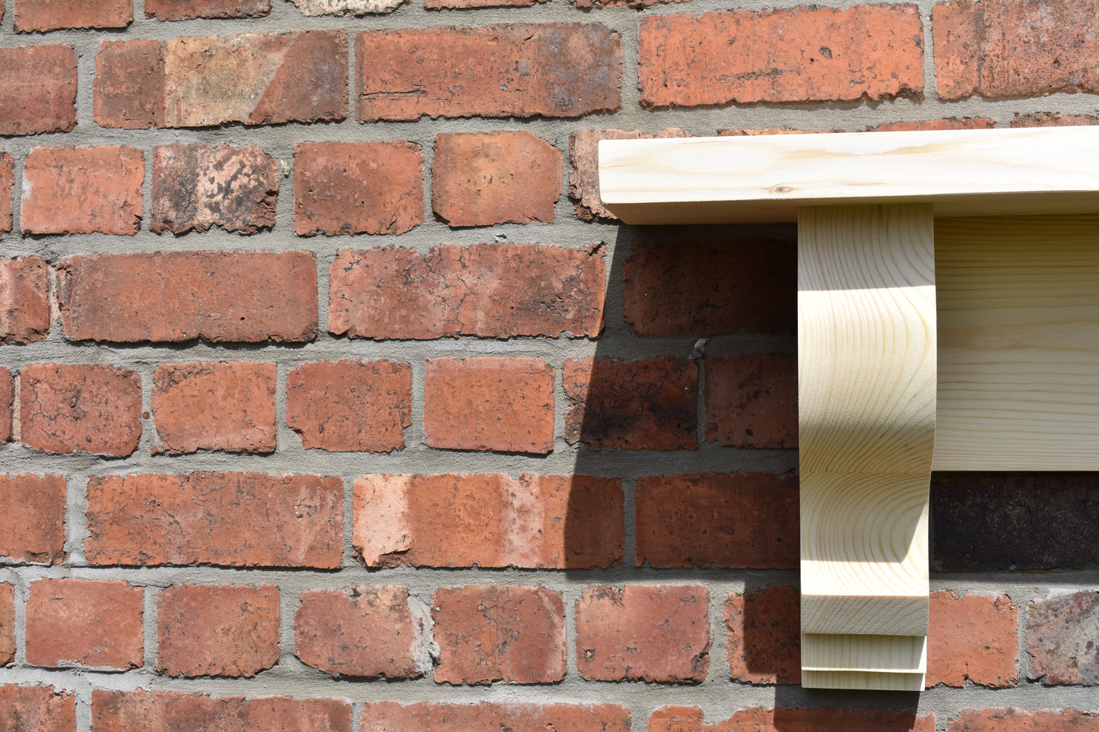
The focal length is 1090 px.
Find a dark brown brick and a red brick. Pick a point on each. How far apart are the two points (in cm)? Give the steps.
Dark brown brick: pixel (467, 293), depth ≈ 85.4 cm
Red brick: pixel (792, 720), depth ≈ 83.3 cm
Gap across the image ≈ 41.3 cm
Depth gap = 85.4 - 83.3 = 2.1 cm
Distance = √(gap across the image² + depth gap²) = √(41.3² + 2.1²) = 41.4 cm
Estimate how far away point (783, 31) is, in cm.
83.0
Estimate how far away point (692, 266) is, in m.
0.842
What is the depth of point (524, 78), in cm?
85.2
